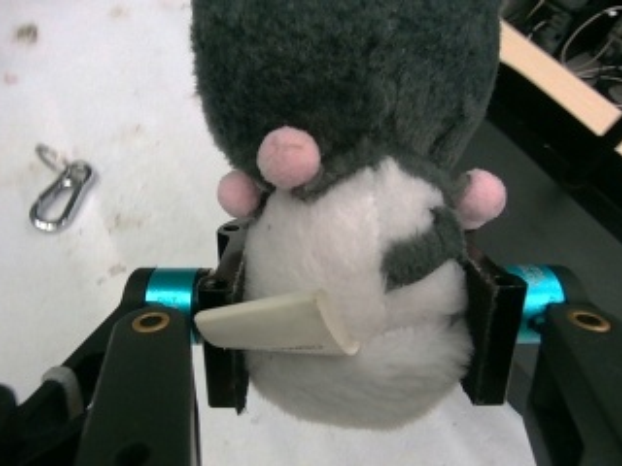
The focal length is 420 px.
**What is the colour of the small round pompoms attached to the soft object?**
The small round pompoms are pink.

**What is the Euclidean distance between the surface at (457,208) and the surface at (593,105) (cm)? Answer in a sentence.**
The real-world distance between the surface at (457,208) and the surface at (593,105) is approximately 37 cm.

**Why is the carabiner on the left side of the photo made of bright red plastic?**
The carabiner is not bright red plastic; it is silver and appears metallic.

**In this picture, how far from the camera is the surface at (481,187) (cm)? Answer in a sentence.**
The picture puts the surface at (481,187) at a depth of 8 cm.

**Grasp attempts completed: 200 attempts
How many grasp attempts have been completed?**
200 attempts.

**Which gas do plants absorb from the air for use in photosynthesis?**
Plants absorb carbon dioxide from the air for photosynthesis.

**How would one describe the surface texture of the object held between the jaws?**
Its surface is soft and fuzzy, resembling plush fur.

